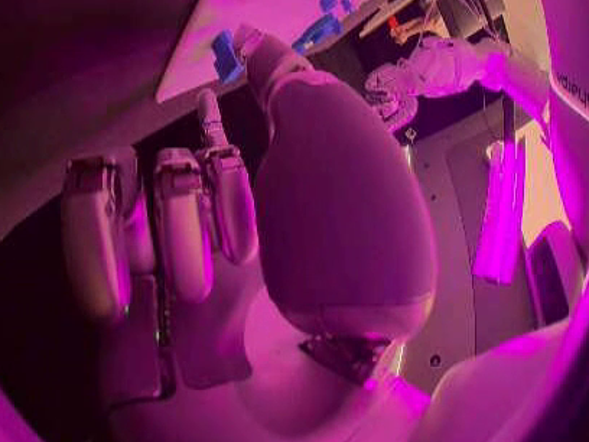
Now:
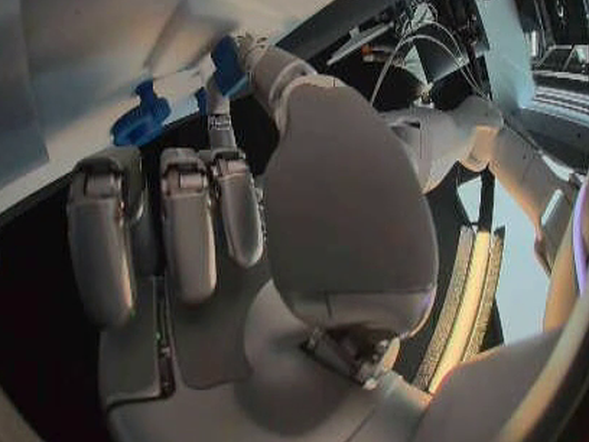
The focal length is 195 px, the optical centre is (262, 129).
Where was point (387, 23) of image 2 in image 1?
out of view
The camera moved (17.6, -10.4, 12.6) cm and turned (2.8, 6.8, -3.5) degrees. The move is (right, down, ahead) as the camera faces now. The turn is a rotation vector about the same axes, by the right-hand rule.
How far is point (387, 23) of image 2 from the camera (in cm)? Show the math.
Match in image 1: out of view, so can't triangulate
Estimated depth ≈ 120.1 cm
